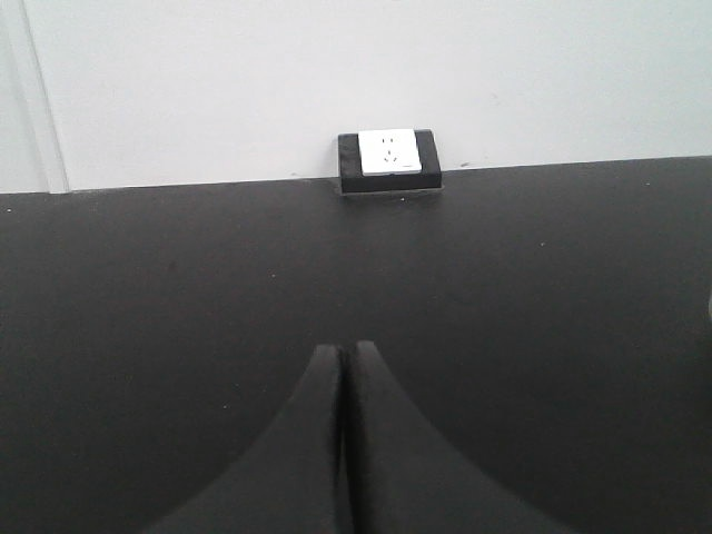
What distance separates the spot at pixel (75, 392) from the camera? (in centimeters) 38.2
Tell me how far into the scene the spot at pixel (535, 251) sits, measured from the camera. (in centimeters) 58.2
Which is nearest the camera out of the spot at pixel (306, 94) and the spot at pixel (79, 241)? spot at pixel (79, 241)
Tell me the distance between the camera and the spot at pixel (22, 157). (in centimeters) 80.0
How far does the camera sit from the spot at pixel (378, 504)? (in centimeters) 6.5
Would you say the spot at pixel (308, 493) lies more than 10 cm from where the camera is? Reply YES or NO. NO.
how far apart the spot at pixel (75, 392) and the spot at pixel (308, 493)
(in centimeters) 37.3
Determine the distance from the spot at pixel (378, 504) to the spot at pixel (79, 241). (in centimeters) 63.8
